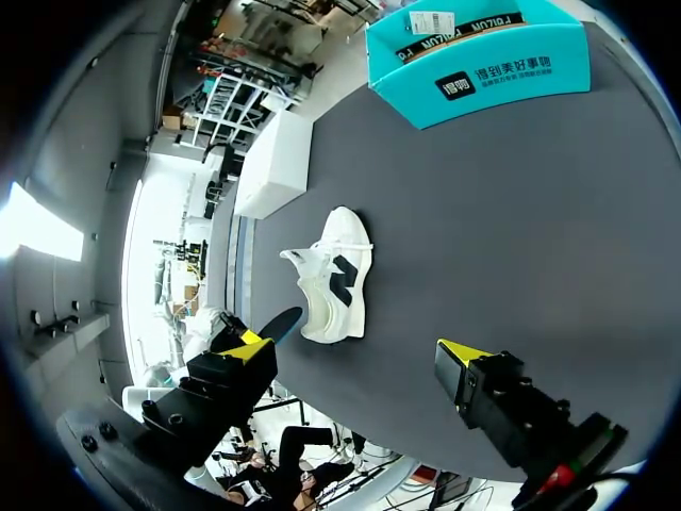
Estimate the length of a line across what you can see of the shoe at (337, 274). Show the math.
Actual span ~ 14.7 cm
Edges: (298, 286), (369, 266)
Apparent span = sqrt((369 - 298)**2 + (286 - 266)**2) = 74 px
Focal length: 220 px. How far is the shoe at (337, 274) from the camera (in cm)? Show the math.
Depth = focal length * actual span / apparent span = 220 * 14.7 / 74 = 43.7 cm
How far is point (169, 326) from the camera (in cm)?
120.6
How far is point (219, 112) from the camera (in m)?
2.676
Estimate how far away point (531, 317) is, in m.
0.239
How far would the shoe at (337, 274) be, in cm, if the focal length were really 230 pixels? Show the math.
Depth = focal length * actual span / apparent span = 230 * 14.7 / 74 = 45.7 cm
